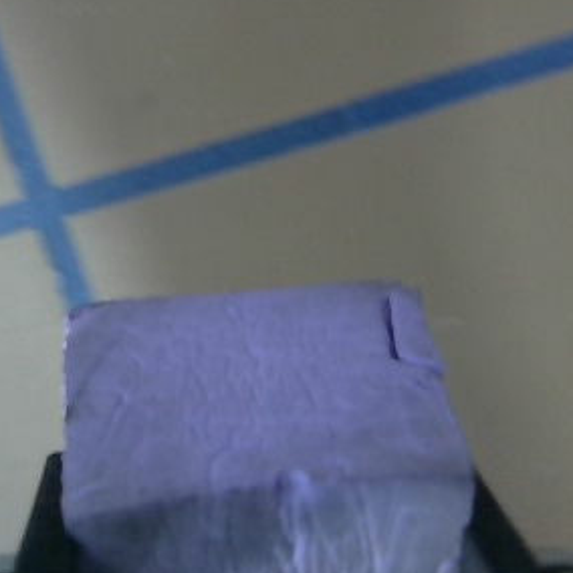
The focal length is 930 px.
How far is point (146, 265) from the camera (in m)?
0.296
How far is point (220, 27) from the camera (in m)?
0.274
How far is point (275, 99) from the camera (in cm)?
28.0
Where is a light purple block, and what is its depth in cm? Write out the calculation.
Position in the image: (267, 465)
Edges: (65, 466), (471, 466)
Span in the image = 471 − 65 = 406 px
Real span ≈ 5.8 cm
Distance = focal length × real span / span in the image = 930 × 5.8 / 406 = 13.3 cm
